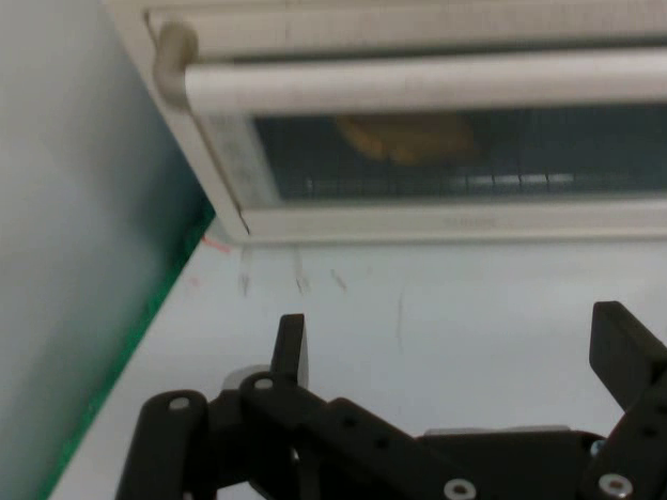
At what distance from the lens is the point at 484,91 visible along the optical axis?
0.35m

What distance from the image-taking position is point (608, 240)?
55.9 cm

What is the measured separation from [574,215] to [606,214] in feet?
0.08

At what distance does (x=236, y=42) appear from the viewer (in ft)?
1.23

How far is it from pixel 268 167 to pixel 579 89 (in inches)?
9.85

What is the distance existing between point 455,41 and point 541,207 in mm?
219

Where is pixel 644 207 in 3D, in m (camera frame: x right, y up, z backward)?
(0.254, 0.035, -0.532)

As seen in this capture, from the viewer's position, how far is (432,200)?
54.8cm

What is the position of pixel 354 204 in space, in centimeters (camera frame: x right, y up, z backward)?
(1.8, 3.9, -55.5)

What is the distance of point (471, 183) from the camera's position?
535 millimetres

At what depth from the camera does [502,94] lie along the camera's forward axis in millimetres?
348

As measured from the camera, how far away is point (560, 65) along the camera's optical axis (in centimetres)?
34.3

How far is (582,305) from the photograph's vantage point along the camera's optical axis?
51.9 cm

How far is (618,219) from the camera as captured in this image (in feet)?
1.78

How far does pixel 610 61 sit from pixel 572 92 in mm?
24

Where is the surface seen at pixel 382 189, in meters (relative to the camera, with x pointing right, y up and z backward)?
(0.041, 0.051, -0.542)
